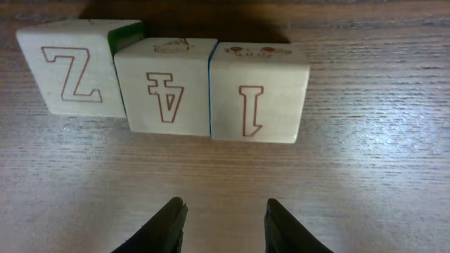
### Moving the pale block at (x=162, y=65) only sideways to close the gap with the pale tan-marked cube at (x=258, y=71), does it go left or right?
right

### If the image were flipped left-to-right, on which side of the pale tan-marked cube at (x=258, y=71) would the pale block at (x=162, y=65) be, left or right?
right

